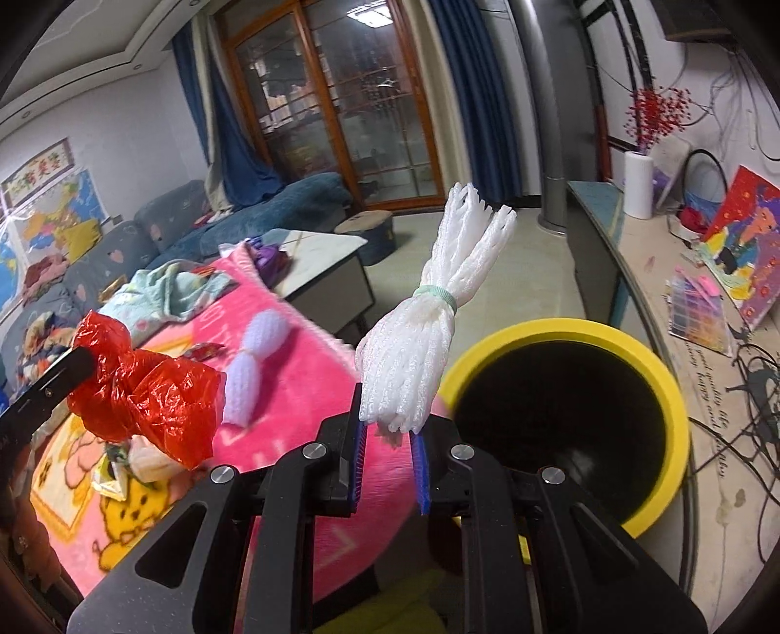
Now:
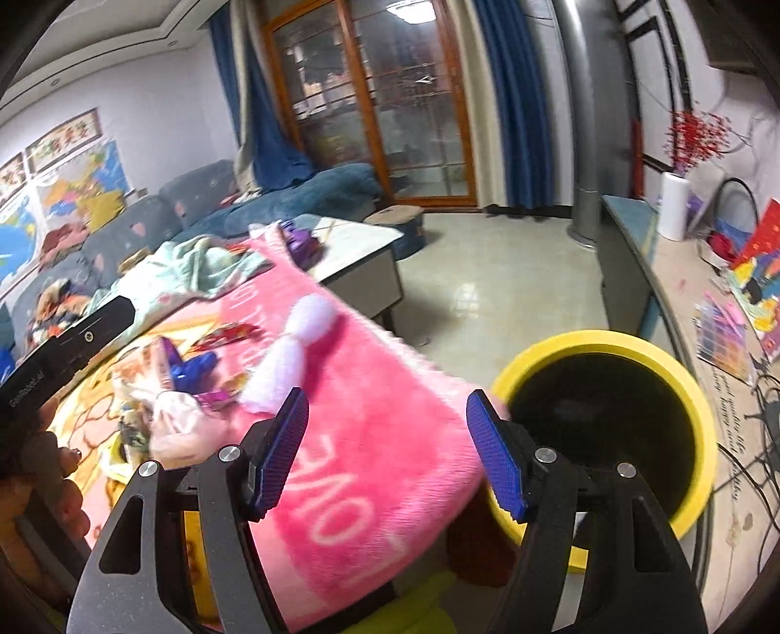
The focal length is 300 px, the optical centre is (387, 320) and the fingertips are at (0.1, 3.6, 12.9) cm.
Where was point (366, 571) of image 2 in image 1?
[319, 564]
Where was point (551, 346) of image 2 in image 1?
[503, 338]
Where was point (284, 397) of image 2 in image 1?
[241, 407]
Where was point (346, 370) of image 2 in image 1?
[298, 379]
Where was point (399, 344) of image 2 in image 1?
[347, 350]
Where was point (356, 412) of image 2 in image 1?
[305, 418]
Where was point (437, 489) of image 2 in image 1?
[377, 485]
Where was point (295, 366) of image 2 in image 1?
[251, 379]
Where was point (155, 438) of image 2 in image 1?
[132, 452]
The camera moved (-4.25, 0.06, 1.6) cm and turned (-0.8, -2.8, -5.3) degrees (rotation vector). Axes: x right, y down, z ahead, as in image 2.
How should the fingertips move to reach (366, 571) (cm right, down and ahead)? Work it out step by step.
Match in image 1: (319, 564)
Lens distortion: too large to triangulate
Depth ≈ 14.6 cm
Right of the camera ≈ -1.4 cm
Down from the camera ≈ 16.7 cm
From the fingertips = (right, down, depth) − fingertips = (-1.4, 16.7, 14.6) − (0.1, 3.6, 12.9) = (-1.5, 13.1, 1.7) cm
Between the fingers? no
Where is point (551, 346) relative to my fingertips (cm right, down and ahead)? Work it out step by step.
Match in image 1: (503, 338)
Lens distortion: too large to triangulate
Depth ≈ 30.9 cm
Right of the camera ≈ 19.0 cm
Down from the camera ≈ 3.0 cm
From the fingertips = (right, down, depth) − fingertips = (19.0, 3.0, 30.9) − (0.1, 3.6, 12.9) = (18.9, -0.6, 18.0) cm
Between the fingers? no
